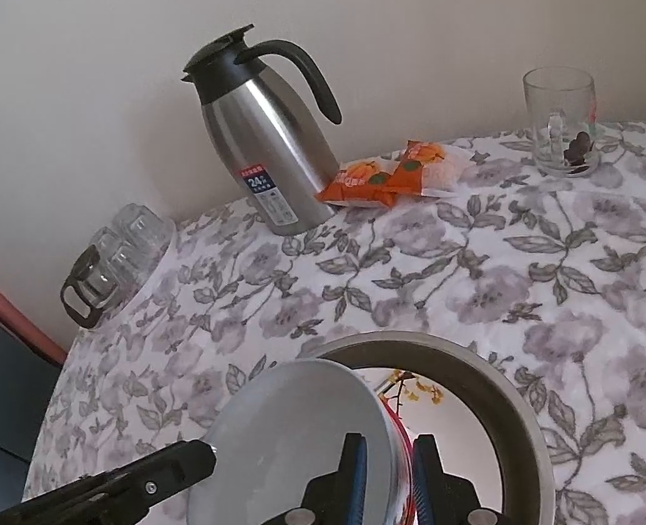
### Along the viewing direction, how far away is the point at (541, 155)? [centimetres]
38.6 centimetres.

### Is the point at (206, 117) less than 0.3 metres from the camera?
no

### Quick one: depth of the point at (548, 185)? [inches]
Close to 14.8 inches.

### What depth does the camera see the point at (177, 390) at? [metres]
Roughly 0.421 metres.

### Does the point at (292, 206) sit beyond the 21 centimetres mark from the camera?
yes

